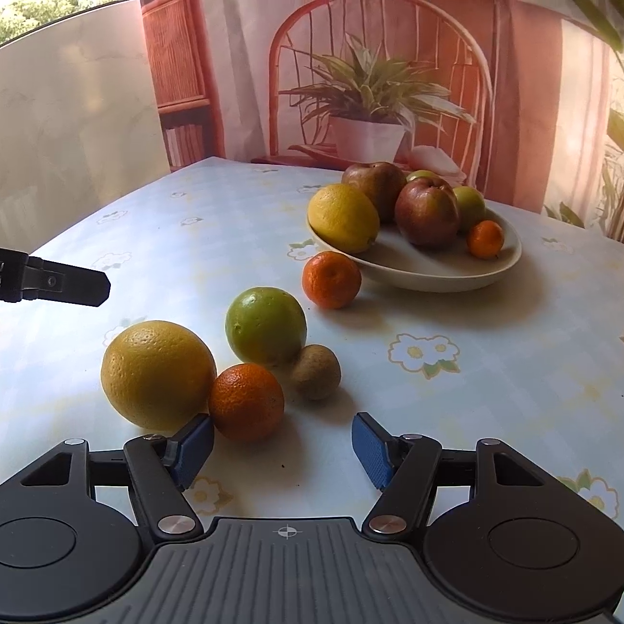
From the camera's view, a person staring at the lemon hears 'look at the small mandarin near (485, 239)'. Which way do they turn, right or left?
(A) left
(B) right
B

If you stood beside the camera facing the same way as the lens, which side is the small mandarin near (485, 239) on, left or right?
(A) right
(B) left
A

For the lemon and the big yellow orange near (158, 375) to be equally far from the camera by moving only the big yellow orange near (158, 375), should the big yellow orange near (158, 375) go toward the camera or away from the camera?
(A) toward the camera
(B) away from the camera
B

Does the big yellow orange near (158, 375) fail to be farther from the camera than the small mandarin near (485, 239)?
(A) yes
(B) no
A

If the robot must push one through a tight opening, which is the riskier choice, the kiwi or the lemon?
(A) the lemon
(B) the kiwi
A

Placing ten identical items end to end, which would make the shorter row: ten of the lemon or the kiwi?
(A) the kiwi
(B) the lemon
A

